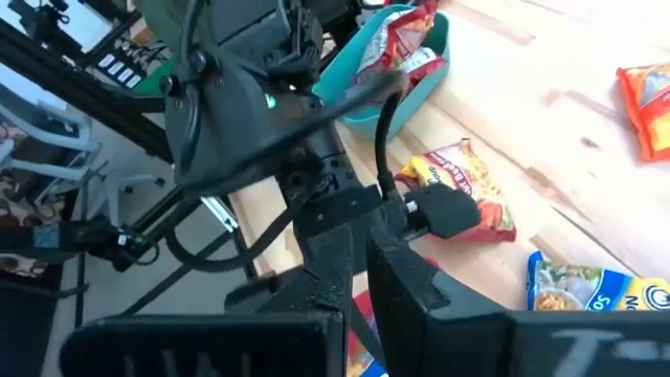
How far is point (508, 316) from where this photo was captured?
0.036 meters

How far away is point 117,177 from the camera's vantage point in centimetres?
247.7

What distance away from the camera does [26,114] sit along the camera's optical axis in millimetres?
1821

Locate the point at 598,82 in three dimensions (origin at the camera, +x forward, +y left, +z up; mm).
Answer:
(413, -326, 130)

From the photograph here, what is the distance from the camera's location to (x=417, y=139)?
501mm

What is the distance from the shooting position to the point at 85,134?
2.014m

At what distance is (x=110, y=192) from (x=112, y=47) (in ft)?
4.381

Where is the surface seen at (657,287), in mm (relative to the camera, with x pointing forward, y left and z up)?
(280, -270, -82)

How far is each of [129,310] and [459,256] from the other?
211.3cm

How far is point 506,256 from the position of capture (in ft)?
1.238

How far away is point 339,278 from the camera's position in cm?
7.2

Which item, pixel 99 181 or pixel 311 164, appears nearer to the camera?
pixel 311 164

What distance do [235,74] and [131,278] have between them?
92.34 inches

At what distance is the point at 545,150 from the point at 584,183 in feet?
0.189

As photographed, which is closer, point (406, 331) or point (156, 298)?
point (406, 331)

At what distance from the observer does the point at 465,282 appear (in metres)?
0.386

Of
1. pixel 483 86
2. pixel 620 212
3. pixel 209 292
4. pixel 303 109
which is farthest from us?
pixel 209 292
